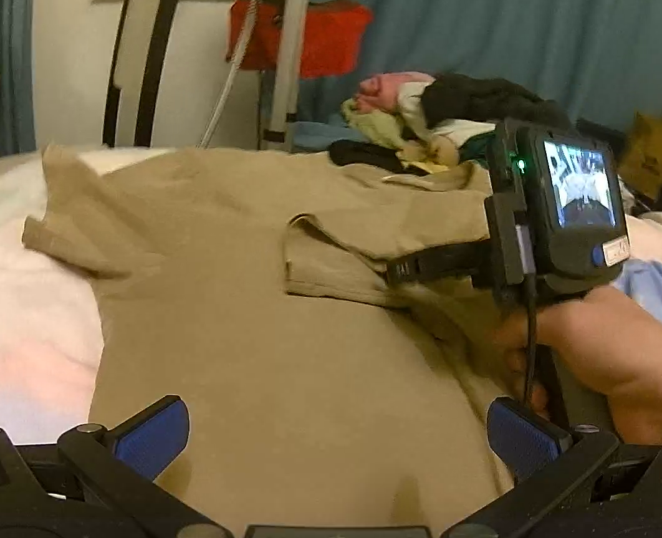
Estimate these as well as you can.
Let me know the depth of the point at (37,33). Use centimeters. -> Approximately 127.9 centimeters.
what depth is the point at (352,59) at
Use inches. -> The camera is 42.8 inches from the point at (352,59).
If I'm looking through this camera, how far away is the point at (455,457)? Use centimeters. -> It's 21.8 centimeters away.
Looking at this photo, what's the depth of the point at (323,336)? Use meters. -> The point at (323,336) sits about 0.288 meters away.
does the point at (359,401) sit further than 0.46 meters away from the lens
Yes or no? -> no
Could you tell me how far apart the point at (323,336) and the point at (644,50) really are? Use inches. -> It comes to 76.7 inches.
